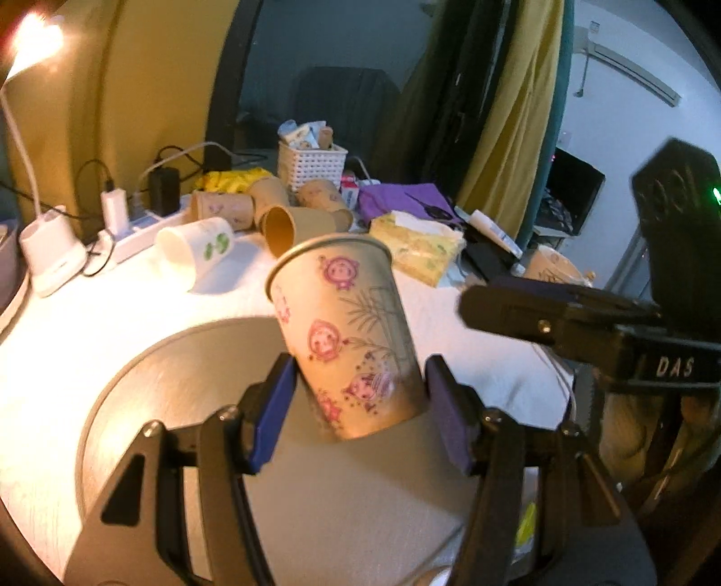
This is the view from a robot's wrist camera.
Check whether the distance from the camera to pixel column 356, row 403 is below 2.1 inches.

No.

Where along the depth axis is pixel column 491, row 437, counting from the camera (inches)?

Around 3 inches.

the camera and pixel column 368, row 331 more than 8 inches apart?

No.

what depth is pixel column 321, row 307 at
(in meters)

Around 0.11 meters.

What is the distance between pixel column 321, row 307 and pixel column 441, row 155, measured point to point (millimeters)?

Around 1084 millimeters.

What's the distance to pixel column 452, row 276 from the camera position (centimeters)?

Around 41 centimeters.

